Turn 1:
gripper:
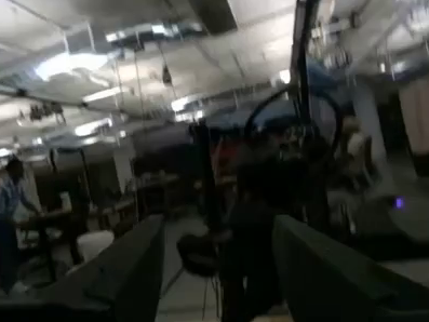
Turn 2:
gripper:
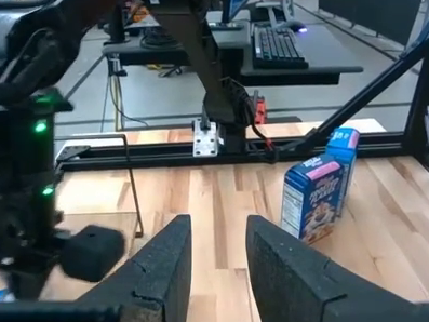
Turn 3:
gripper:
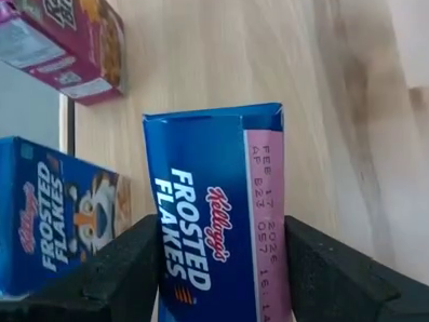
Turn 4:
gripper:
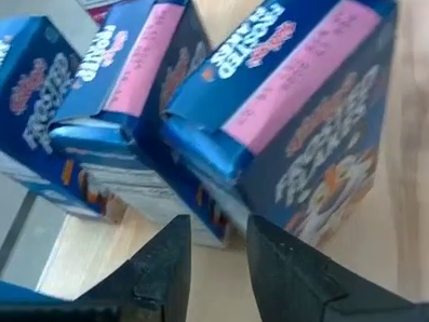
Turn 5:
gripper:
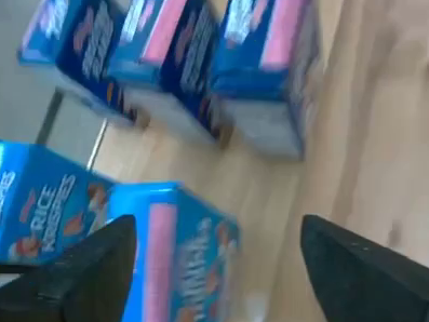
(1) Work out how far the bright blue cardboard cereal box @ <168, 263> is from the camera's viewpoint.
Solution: 0.16 m
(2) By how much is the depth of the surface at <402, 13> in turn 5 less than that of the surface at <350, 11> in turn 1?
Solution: 4.58 m
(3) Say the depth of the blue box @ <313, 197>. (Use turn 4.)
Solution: 0.15 m
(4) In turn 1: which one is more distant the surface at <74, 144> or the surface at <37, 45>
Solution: The surface at <74, 144>
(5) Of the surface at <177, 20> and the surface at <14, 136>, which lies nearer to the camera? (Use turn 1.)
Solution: The surface at <177, 20>
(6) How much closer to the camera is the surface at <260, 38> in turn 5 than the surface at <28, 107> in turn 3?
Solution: 1.19 m
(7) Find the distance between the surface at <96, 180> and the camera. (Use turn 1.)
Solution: 5.25 m
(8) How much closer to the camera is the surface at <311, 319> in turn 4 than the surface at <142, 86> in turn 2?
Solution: 3.69 m
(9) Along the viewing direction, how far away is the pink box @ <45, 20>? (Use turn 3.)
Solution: 0.19 m
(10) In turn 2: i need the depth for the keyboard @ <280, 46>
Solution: 1.16 m
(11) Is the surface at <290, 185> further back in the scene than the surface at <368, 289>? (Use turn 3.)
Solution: Yes
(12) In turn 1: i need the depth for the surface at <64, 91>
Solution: 4.60 m
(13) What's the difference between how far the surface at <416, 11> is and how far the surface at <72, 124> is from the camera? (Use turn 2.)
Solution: 0.88 m
